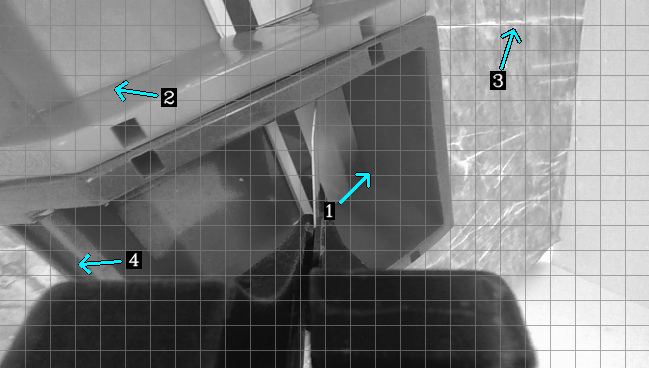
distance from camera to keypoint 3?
29.3 cm.

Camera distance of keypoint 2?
Around 13.4 cm.

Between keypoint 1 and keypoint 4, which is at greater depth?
Probably keypoint 1.

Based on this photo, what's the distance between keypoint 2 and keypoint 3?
Best guess: 31.3 cm.

